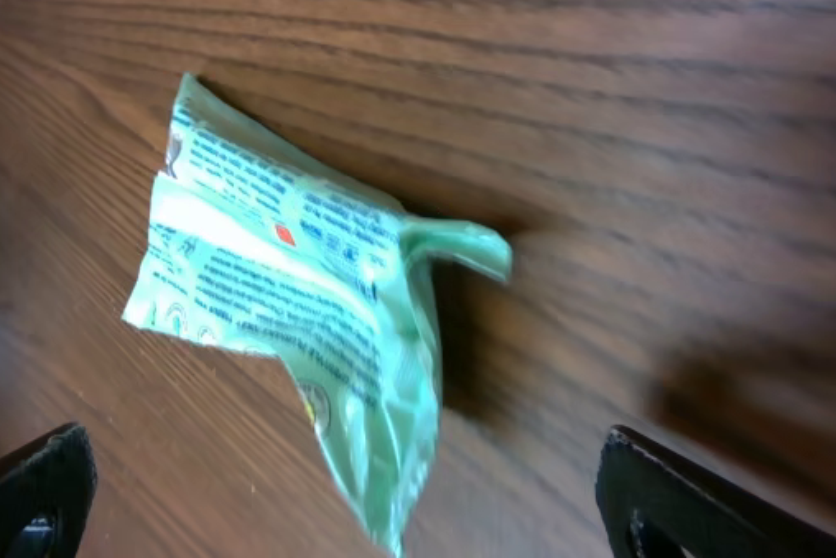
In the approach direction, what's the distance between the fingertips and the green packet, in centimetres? 5.2 cm
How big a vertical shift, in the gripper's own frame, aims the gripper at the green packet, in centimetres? up 1.2 cm
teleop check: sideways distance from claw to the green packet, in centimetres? left 1.4 cm
